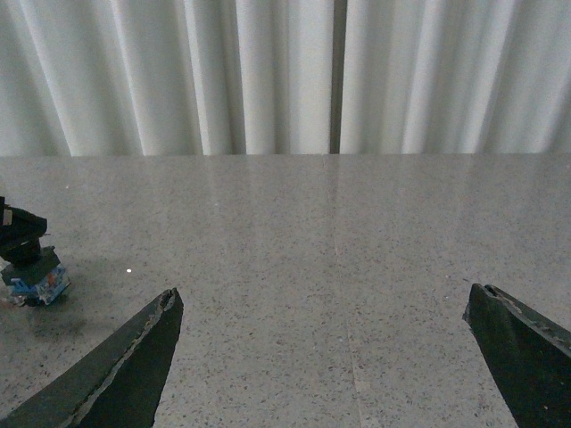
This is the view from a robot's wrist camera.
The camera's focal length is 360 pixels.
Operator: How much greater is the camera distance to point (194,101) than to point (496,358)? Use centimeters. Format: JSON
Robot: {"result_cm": 59.8}
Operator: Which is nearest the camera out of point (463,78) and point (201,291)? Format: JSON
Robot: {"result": "point (201,291)"}
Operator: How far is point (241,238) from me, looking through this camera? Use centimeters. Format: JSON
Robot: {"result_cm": 42.6}
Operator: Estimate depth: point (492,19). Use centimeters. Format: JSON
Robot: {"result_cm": 57.1}
